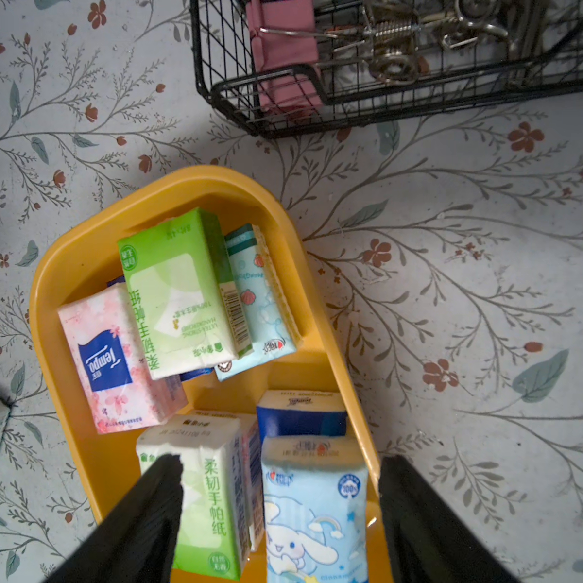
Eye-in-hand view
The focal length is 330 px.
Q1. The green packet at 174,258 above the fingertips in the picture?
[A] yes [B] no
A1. [A]

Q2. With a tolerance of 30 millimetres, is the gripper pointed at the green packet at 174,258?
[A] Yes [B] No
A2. [B]

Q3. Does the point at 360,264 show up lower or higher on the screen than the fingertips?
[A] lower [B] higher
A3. [B]

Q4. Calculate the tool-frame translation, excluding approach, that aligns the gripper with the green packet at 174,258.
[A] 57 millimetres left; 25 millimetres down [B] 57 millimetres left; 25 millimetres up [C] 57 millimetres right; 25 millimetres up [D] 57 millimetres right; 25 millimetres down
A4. [B]

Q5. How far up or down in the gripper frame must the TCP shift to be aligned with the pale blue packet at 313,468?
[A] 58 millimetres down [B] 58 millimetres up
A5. [A]

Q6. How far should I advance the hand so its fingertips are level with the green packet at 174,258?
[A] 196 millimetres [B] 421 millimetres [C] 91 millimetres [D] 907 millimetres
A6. [C]

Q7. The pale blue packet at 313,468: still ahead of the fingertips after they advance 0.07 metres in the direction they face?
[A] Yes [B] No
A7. [B]

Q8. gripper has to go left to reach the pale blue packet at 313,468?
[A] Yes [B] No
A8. [B]

